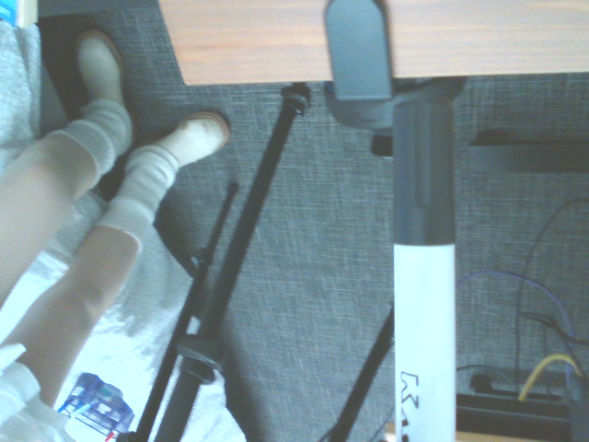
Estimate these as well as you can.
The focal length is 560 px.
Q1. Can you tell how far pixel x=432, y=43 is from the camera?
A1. Looks like 34.6 cm.

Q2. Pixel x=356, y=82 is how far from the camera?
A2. Maybe 36.7 cm.

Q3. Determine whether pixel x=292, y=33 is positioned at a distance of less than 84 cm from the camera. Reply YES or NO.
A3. YES

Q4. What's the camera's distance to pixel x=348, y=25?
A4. Somewhere near 34.5 cm.

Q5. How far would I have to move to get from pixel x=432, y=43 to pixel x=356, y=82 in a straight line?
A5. About 5.2 cm apart.

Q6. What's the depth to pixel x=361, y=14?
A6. 33.9 cm, roughly.

